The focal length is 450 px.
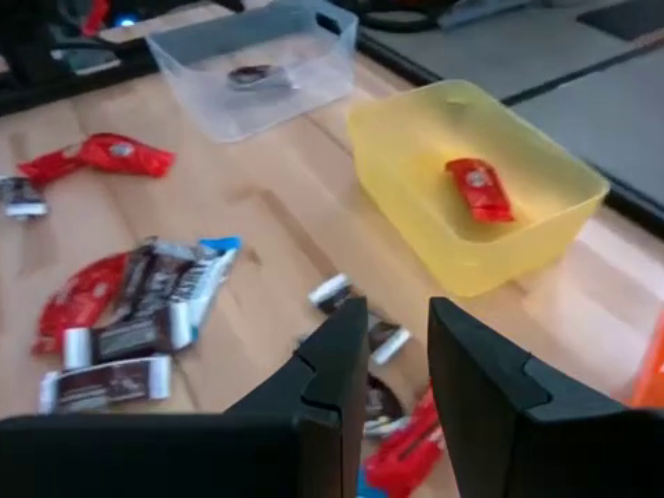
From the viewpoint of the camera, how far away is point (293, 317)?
1.047 feet

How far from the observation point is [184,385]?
29.1cm

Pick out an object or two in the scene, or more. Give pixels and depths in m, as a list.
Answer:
- yellow bin (512, 242): 0.276 m

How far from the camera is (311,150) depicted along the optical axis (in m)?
0.456

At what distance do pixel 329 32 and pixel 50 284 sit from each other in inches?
15.59

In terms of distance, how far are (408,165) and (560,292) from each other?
0.594ft

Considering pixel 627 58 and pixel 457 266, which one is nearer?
pixel 457 266

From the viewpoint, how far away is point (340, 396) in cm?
6.2

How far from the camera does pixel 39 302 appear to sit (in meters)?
0.345

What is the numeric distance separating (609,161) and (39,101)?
1898 millimetres

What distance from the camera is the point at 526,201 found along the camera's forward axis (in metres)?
0.369

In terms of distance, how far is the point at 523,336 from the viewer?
0.965ft

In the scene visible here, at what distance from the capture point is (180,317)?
30.9cm

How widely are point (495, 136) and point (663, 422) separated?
38.7 cm

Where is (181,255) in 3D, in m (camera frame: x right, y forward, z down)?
(-0.112, 0.349, 0.005)

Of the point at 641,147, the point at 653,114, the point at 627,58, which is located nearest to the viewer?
the point at 641,147

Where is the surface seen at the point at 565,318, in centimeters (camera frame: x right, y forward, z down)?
(16.2, 30.1, 4.8)

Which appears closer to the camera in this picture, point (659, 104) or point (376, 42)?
point (376, 42)
